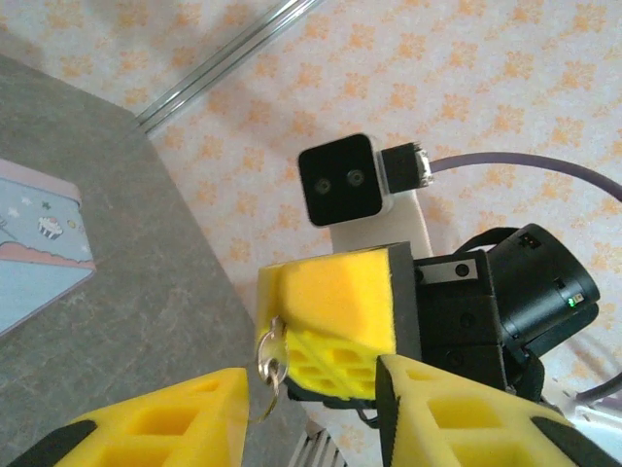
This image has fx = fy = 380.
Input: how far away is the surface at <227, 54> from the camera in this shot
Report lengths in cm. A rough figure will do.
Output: 77
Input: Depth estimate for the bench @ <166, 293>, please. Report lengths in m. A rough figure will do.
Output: 0.54
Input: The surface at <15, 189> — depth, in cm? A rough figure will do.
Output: 25
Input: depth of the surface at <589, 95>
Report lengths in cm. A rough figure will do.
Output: 64
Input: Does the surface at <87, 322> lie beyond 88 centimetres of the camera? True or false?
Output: false
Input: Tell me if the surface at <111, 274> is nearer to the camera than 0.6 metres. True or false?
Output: true
